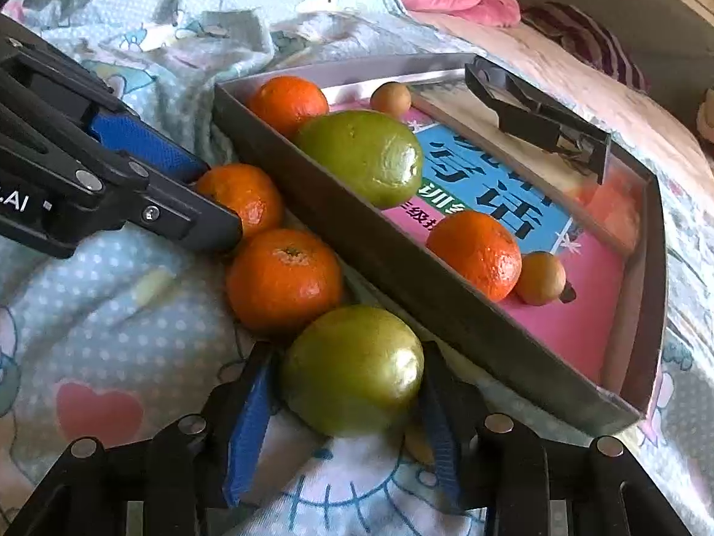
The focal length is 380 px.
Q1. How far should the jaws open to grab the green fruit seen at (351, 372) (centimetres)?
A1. 3.7 cm.

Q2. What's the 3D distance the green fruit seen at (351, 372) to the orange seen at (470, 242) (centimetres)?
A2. 6.4 cm.

